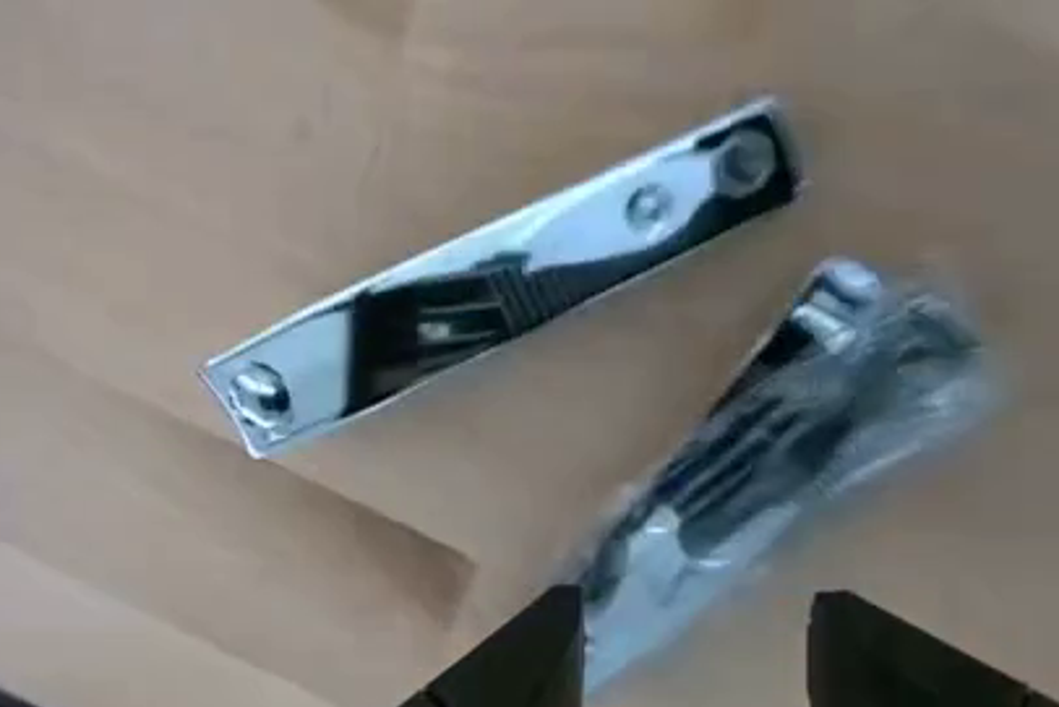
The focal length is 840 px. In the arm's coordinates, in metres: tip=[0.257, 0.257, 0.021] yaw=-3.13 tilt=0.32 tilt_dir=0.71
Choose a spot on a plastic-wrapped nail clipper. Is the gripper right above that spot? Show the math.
Plastic-wrapped nail clipper: pixel (775, 455)
Spot straight below the gripper: (702, 572)
Gap right in the image: about 0.007 m
Gap up in the image: about 0.019 m
Image right, in the arm's axes = (cos(yaw), sin(yaw)) = (cos(-3.13), sin(-3.13)) = (-1.000, -0.012)
Image up, in the arm's axes = (-sin(yaw), cos(yaw)) = (0.012, -1.000)
Move = gap right * image right + gap up * image up = 0.007 * (-1.000, -0.012) + 0.019 * (0.012, -1.000) = (-0.007, -0.019) m
Target = tip + move = (0.257, 0.257) + (-0.007, -0.019) = (0.250, 0.238) m
Distance to move = sqrt((-0.007)^2 + (-0.019)^2) = 0.02025 m
Lined up (within 0.02 m)? 0.02025 >= 0.02, so no
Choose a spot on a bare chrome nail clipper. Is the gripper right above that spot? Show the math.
Bare chrome nail clipper: pixel (507, 272)
Spot straight below the gripper: (702, 572)
Gap right in the image: about -0.027 m
Gap up in the image: about 0.040 m
Image right, in the arm's axes = (cos(yaw), sin(yaw)) = (cos(-3.13), sin(-3.13)) = (-1.000, -0.012)
Image up, in the arm's axes = (-sin(yaw), cos(yaw)) = (0.012, -1.000)
Move = gap right * image right + gap up * image up = -0.027 * (-1.000, -0.012) + 0.040 * (0.012, -1.000) = (0.027, -0.040) m
Target = tip + move = (0.257, 0.257) + (0.027, -0.040) = (0.284, 0.217) m
Distance to move = sqrt(0.027^2 + (-0.040)^2) = 0.048 m
Lined up (within 0.02 m)? 0.048 >= 0.02, so no
